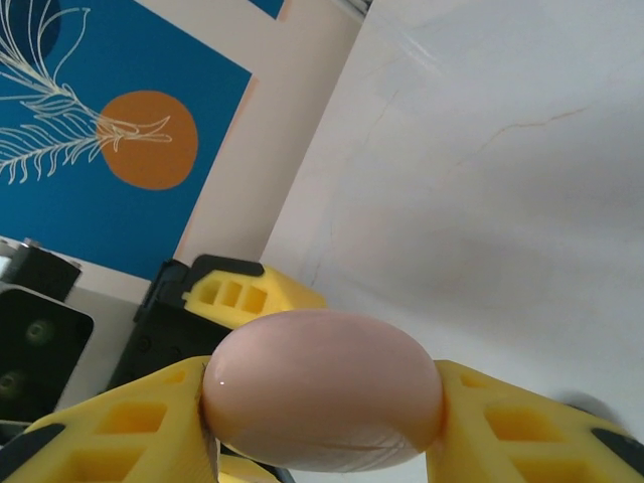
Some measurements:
Input: How far from the camera would you say the pale pink shell at [322, 367] is?
Output: 70 mm
Input: Which lies at the greater depth: the spot at pixel [312, 177] or the spot at pixel [344, 451]?
Output: the spot at pixel [312, 177]
Input: How far does the spot at pixel [482, 128] lie from the point of view of this shot?
Output: 384 mm
Input: Estimate how far from the lens the spot at pixel [576, 403] is.
Output: 238 mm
Input: Estimate how far from the lens the spot at pixel [30, 71] is.
Output: 567 mm
Input: How far is the spot at pixel [49, 182] beyond the spot at pixel [451, 448] as seen from the camera?
Output: 526 mm
